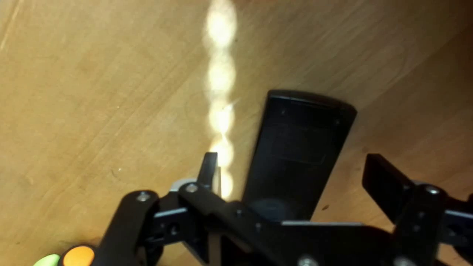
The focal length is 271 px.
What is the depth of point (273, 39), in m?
0.143
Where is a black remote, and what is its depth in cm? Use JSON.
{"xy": [295, 155], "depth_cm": 16.6}
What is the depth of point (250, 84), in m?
0.155
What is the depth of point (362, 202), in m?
0.199
